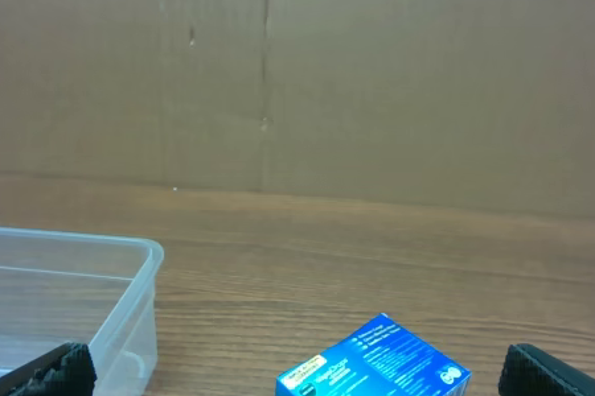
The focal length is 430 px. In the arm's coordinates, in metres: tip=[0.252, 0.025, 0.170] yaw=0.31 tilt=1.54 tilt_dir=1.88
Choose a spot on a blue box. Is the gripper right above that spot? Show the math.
Blue box: at (369, 392)
Spot straight below the gripper: below the picture
Offset right in the picture ≈ 0.055 m
Offset up in the picture ≈ 0.126 m
Picture right, in the arm's axes = (cos(yaw), sin(yaw)) = (cos(0.31), sin(0.31)) = (0.952, 0.305)
Picture up, in the arm's axes = (-sin(yaw), cos(yaw)) = (-0.305, 0.952)
Move = offset right × picture right + offset up × picture up = 0.055 × (0.952, 0.305) + 0.126 × (-0.305, 0.952) = (0.014, 0.137) m
Target = tip + move = (0.252, 0.025) + (0.014, 0.137) = (0.266, 0.162) m
Length of the move = √(0.014² + 0.137²) = 0.138 m
Lined up (within 0.02 m)? 0.138 ≥ 0.02, so no
